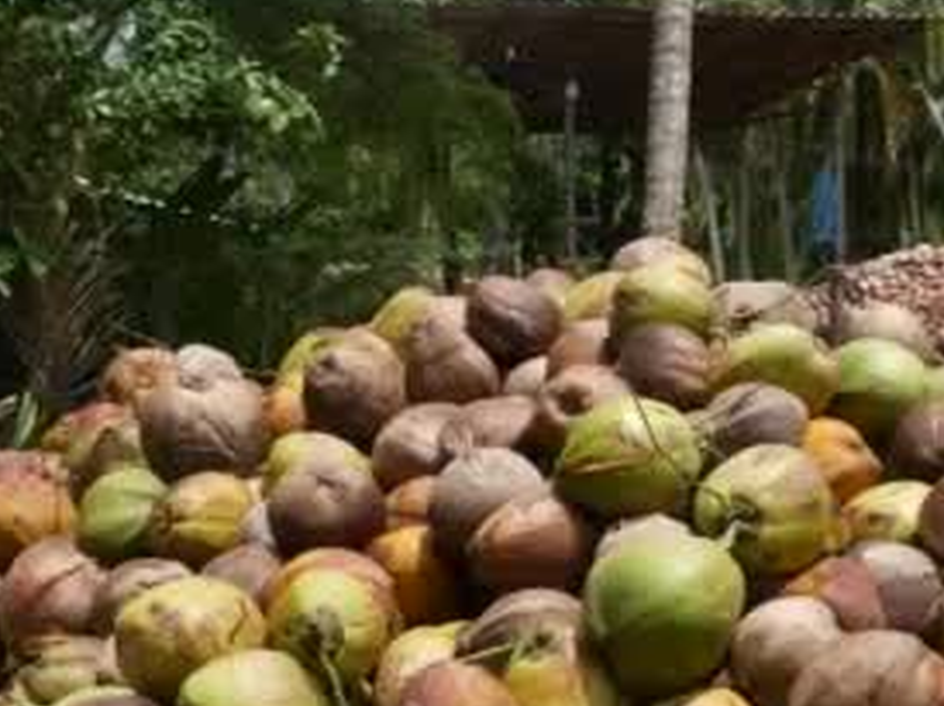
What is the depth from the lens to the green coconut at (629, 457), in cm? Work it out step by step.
Edge pixels: (555, 463), (704, 462)
Real size across the view ~ 24.2 cm
Size in pixels = sqrt((704 - 555)**2 + (463 - 462)**2) = 149 px
Focal length ~ 1870 px
Distance from the camera = focal length * real size / size in pixels = 1870 * 24.2 / 149 = 303.7 cm
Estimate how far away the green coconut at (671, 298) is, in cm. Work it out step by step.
Edge pixels: (610, 297), (717, 301)
Real size across the view ~ 20.2 cm
Size in pixels = sqrt((717 - 610)**2 + (301 - 297)**2) = 107 px
Distance from the camera = focal length * real size / size in pixels = 1870 * 20.2 / 107 = 353.0 cm
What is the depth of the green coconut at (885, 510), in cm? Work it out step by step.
Edge pixels: (840, 510), (921, 510)
Real size across the view ~ 13.9 cm
Size in pixels = 921 - 840 = 81 px
Distance from the camera = focal length * real size / size in pixels = 1870 * 13.9 / 81 = 320.9 cm
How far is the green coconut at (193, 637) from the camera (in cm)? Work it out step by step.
Edge pixels: (124, 678), (253, 597)
Real size across the view ~ 23.8 cm
Size in pixels = sqrt((253 - 124)**2 + (678 - 597)**2) = 152 px
Distance from the camera = focal length * real size / size in pixels = 1870 * 23.8 / 152 = 292.8 cm
